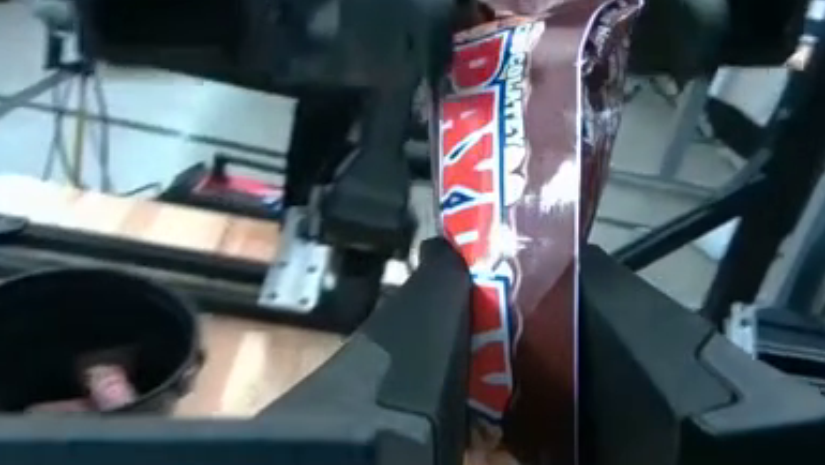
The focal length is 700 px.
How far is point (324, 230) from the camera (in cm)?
60.9
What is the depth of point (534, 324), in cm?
8.8
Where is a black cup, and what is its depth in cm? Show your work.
Position in the image: (61, 316)
Opposite edges: (66, 268), (67, 399)
Apparent size = √((67 − 66)² + (399 − 268)²) = 131 px
Actual size ≈ 9.3 cm
Distance = focal length × actual size / apparent size = 700 × 9.3 / 131 = 49.7 cm
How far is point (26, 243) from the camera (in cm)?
65.5
